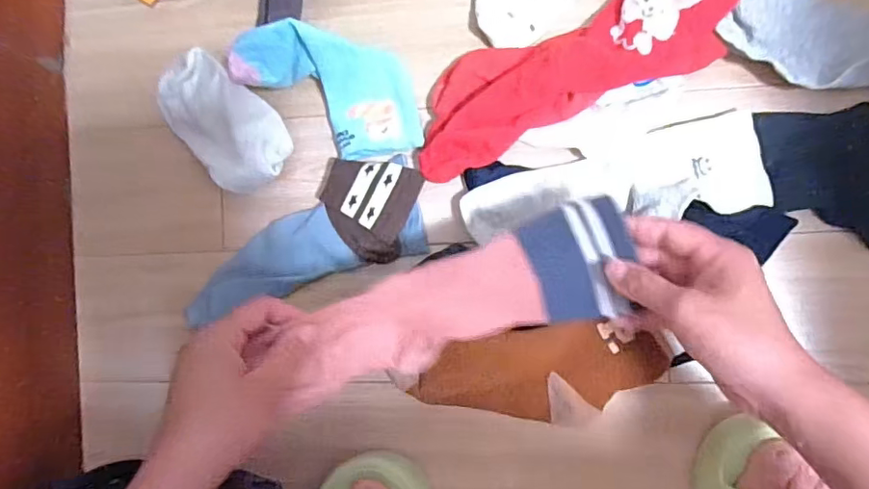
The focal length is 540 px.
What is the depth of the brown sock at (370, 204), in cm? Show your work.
Edges: (395, 162), (364, 261)
Real span ≈ 9.3 cm
Span in pixels = sqrt((395 - 364)^2 + (261 - 162)^2) = 104 px
Distance from the camera = focal length * real span / span in pixels = 540 * 9.3 / 104 = 48.3 cm
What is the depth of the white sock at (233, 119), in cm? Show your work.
Edges: (171, 66), (274, 178)
Real span ≈ 14.0 cm
Span in pixels = sqrt((274 - 171)^2 + (178 - 66)^2) = 152 px
Distance from the camera = focal length * real span / span in pixels = 540 * 14.0 / 152 = 49.7 cm
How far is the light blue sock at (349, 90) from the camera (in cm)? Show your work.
Edges: (256, 26), (421, 146)
Real span ≈ 17.6 cm
Span in pixels = sqrt((421 - 256)^2 + (146 - 26)^2) = 204 px
Distance from the camera = focal length * real span / span in pixels = 540 * 17.6 / 204 = 46.6 cm
